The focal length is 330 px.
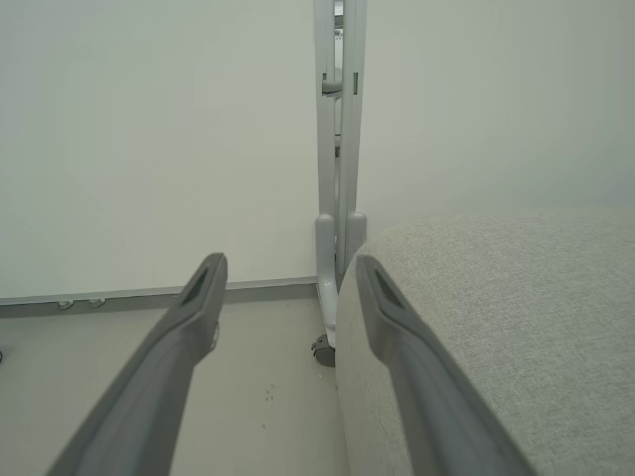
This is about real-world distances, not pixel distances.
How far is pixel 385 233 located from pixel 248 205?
32.6 cm

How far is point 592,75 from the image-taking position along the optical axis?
0.608m

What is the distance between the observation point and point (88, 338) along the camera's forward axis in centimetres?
68.4

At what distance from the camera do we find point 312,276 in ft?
2.479

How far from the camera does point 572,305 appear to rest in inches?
10.19

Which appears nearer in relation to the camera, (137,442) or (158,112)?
(137,442)

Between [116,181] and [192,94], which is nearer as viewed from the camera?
[192,94]

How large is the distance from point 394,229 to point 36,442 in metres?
0.679

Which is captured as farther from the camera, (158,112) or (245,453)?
(158,112)

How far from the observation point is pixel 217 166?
23.84 inches

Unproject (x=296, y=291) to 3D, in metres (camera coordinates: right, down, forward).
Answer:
(-0.053, 0.136, 0.815)

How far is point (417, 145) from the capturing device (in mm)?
634

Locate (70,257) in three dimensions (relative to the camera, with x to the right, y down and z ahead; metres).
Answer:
(-0.548, 0.044, 0.656)

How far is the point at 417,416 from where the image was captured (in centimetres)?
6.7

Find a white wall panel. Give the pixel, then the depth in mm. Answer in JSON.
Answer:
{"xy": [88, 133], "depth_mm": 542}

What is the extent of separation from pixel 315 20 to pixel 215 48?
0.550 feet

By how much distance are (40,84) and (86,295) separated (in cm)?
46.7

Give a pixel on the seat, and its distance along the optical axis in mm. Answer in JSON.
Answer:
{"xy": [550, 311], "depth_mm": 257}

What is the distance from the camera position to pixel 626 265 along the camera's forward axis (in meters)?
0.294
